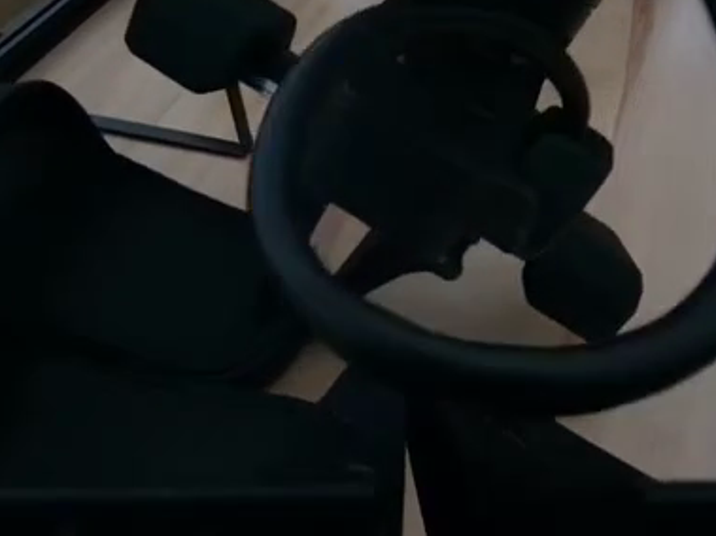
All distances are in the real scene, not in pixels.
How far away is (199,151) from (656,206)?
239 millimetres

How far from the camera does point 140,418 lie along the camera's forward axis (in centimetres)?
22.1

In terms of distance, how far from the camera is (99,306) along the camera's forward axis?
0.245m

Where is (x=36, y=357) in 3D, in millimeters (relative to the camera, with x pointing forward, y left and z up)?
(235, 125, -35)

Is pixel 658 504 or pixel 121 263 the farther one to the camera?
pixel 121 263

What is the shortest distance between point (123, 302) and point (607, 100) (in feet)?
0.886

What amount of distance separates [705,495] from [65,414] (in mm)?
230

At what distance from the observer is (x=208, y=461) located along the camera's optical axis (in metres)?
0.214

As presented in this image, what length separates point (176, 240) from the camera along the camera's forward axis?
264 mm

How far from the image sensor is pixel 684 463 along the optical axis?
0.704 ft

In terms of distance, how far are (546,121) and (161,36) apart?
123 millimetres

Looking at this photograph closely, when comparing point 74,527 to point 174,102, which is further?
point 174,102

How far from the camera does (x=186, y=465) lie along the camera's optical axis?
0.213 meters

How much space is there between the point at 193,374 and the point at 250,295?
3.9 cm

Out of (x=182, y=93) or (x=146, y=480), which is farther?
(x=182, y=93)

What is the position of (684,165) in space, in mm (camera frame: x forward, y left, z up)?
(300, -160, 51)

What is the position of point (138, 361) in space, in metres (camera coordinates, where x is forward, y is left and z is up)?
(0.231, 0.083, -0.035)

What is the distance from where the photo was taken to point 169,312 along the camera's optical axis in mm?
242

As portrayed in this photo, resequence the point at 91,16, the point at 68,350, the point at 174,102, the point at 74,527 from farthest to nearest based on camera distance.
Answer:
the point at 91,16, the point at 174,102, the point at 68,350, the point at 74,527

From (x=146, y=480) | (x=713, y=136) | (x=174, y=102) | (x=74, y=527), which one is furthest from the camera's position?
(x=174, y=102)

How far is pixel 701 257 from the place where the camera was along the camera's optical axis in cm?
26.6

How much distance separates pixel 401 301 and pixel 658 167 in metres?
0.148

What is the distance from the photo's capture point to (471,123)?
0.495 feet
